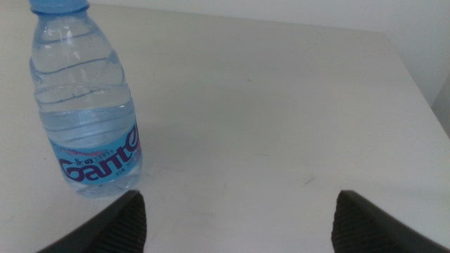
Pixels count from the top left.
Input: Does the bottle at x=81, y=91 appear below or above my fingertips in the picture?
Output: Above.
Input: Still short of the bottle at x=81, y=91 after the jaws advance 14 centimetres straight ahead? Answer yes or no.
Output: No.
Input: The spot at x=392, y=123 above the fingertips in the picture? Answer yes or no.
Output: Yes.
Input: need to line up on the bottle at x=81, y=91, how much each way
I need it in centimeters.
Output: Left 9.9 centimetres, up 2.1 centimetres.
